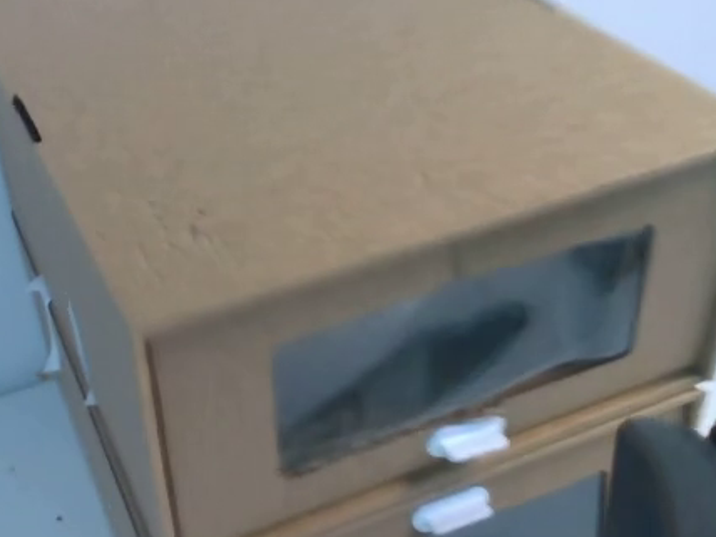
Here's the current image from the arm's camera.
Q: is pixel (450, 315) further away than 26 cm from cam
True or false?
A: True.
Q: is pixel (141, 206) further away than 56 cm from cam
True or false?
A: False.
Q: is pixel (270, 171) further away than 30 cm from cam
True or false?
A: True.
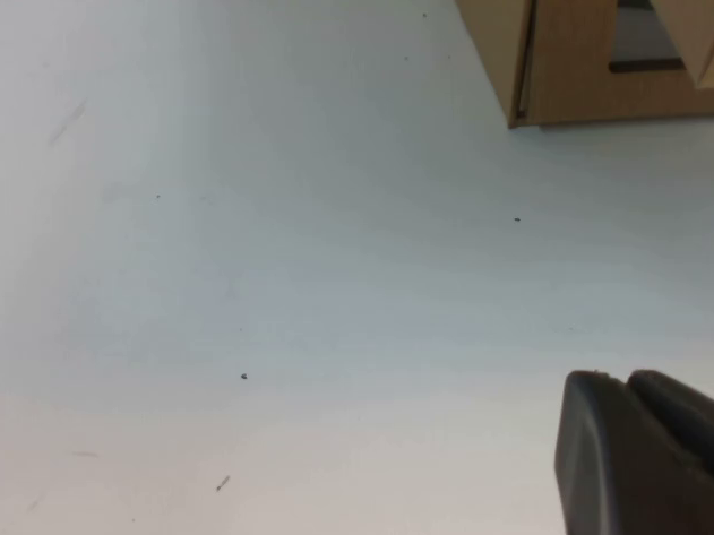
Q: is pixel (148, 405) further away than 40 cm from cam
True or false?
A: False.
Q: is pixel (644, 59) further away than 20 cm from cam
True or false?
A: True.
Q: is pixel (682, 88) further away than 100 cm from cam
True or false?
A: False.
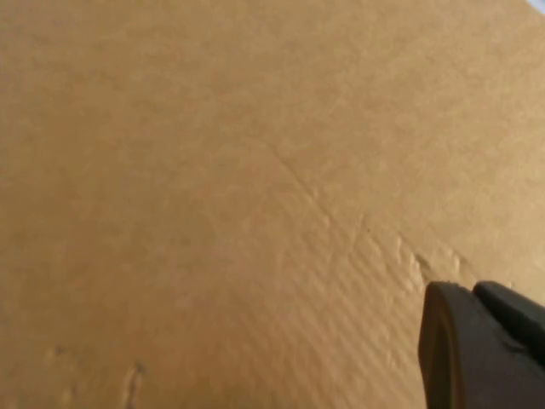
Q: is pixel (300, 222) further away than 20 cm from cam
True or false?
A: False.
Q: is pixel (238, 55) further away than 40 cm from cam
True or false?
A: False.
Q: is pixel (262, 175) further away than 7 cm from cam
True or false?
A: True.
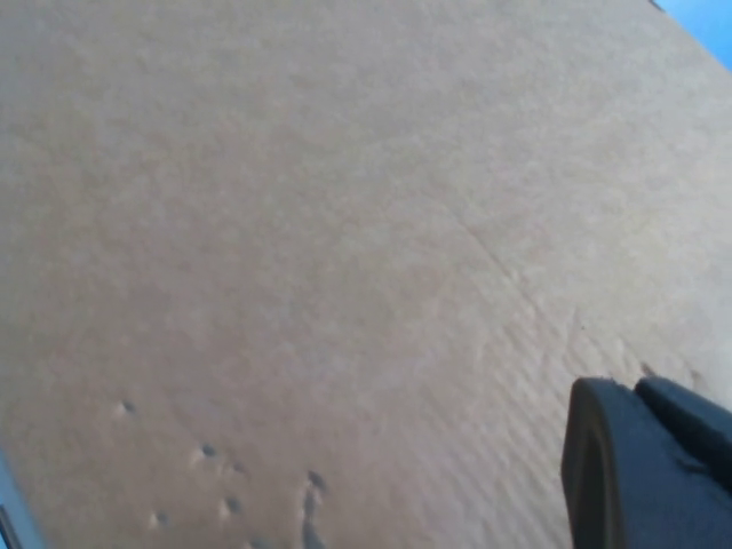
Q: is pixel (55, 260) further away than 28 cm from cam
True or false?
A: False.
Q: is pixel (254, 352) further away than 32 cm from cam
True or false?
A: False.
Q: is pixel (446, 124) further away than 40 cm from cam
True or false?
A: False.
